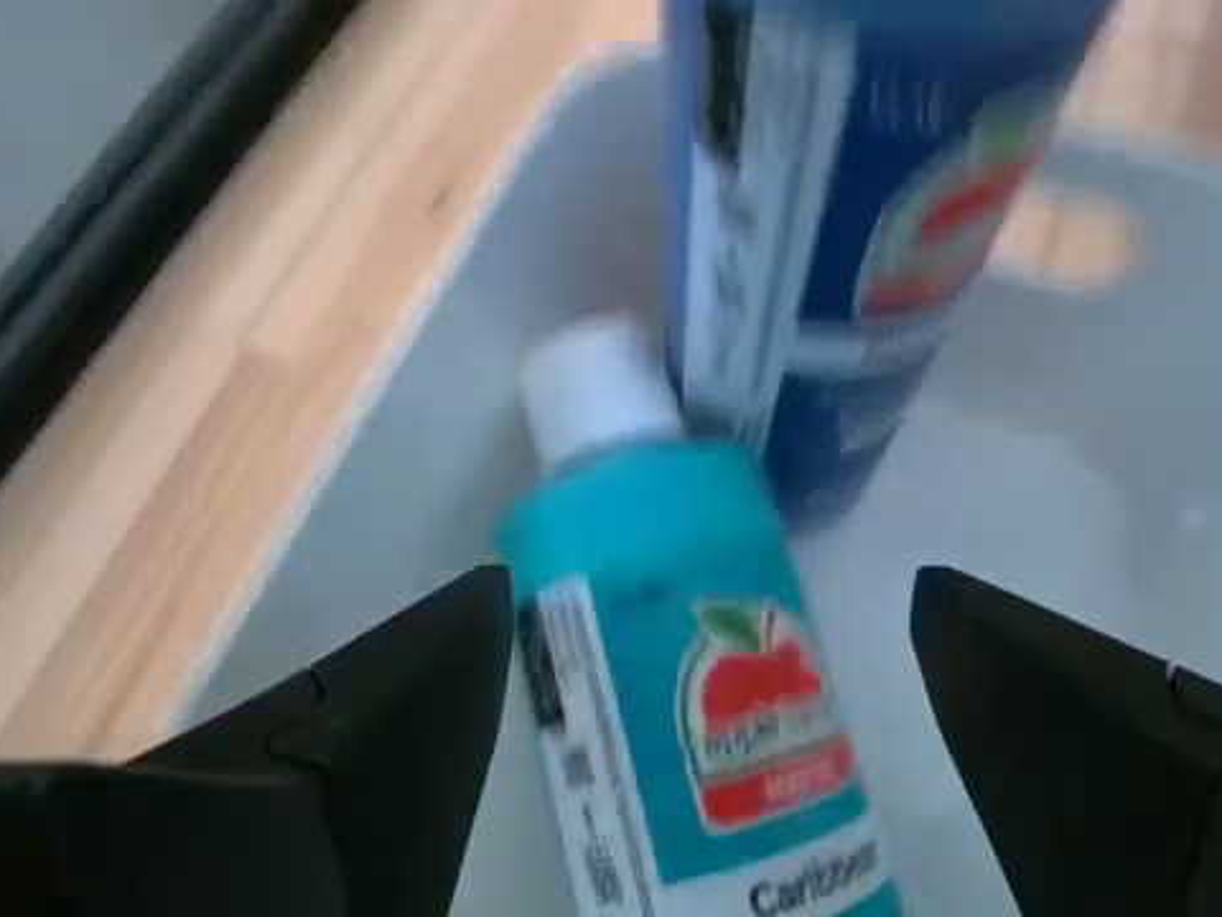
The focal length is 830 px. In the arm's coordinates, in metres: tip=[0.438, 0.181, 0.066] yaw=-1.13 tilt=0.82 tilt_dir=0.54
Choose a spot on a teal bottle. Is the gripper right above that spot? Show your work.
Teal bottle: at (701, 701)
Going straight down, the gripper lands at: (720, 626)
Gap right in the picture ~ -0.002 m
Gap up in the picture ~ -0.010 m
Picture right, in the arm's axes = (cos(yaw), sin(yaw)) = (cos(-1.13), sin(-1.13)) = (0.427, -0.904)
Picture up, in the arm's axes = (-sin(yaw), cos(yaw)) = (0.904, 0.427)
Move = gap right * picture right + gap up * picture up = -0.002 * (0.427, -0.904) + (-0.010) * (0.904, 0.427) = (-0.010, -0.002) m
New position = tip + move = (0.438, 0.181) + (-0.010, -0.002) = (0.428, 0.179) m
Length of the move = sqrt((-0.010)**2 + (-0.002)**2) = 0.010 m
Lined up (within 0.02 m)? 0.010 < 0.02, so yes
